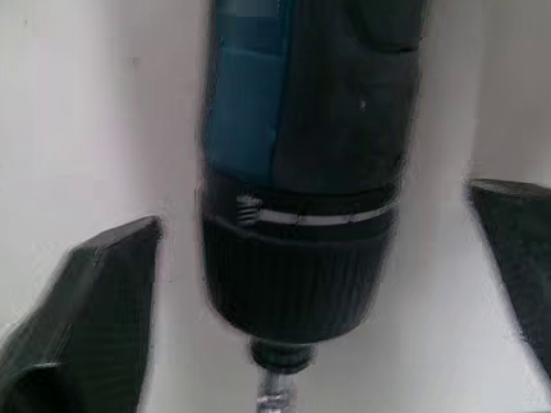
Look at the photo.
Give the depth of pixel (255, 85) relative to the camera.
The depth is 0.076 metres.
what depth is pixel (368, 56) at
About 0.072 metres.
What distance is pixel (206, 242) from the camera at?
Pixel (206, 242) sits about 0.096 metres away.
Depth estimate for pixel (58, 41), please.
That's 0.117 metres.
